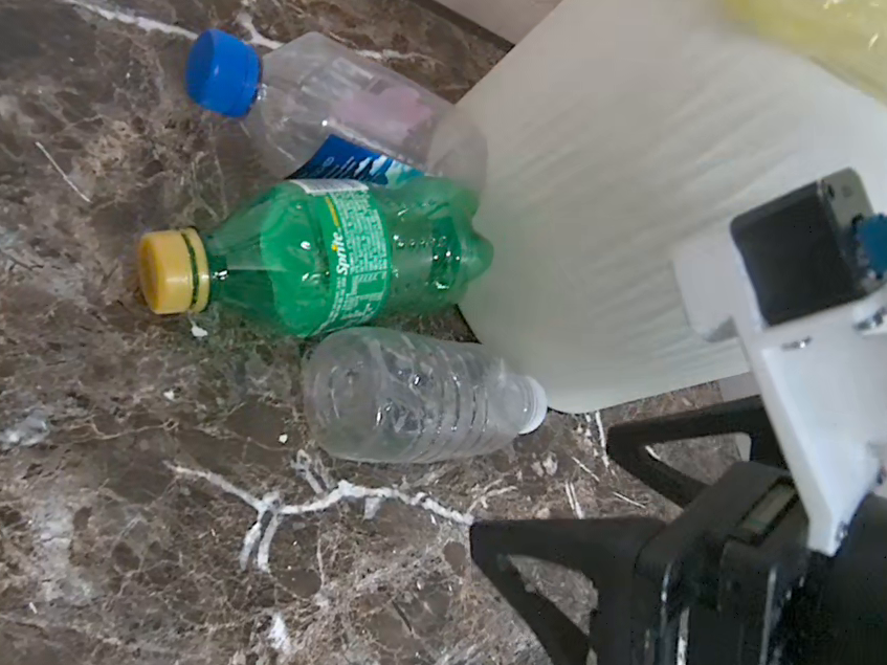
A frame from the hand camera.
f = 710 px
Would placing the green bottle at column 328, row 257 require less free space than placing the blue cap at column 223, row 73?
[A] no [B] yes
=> [A] no
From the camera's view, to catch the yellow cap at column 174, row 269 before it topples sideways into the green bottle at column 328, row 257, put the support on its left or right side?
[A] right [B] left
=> [A] right
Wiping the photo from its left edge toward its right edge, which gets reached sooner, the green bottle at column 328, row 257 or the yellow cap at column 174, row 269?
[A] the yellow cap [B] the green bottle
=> [A] the yellow cap
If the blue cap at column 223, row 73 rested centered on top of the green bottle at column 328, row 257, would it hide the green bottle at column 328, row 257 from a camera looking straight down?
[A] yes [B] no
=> [B] no
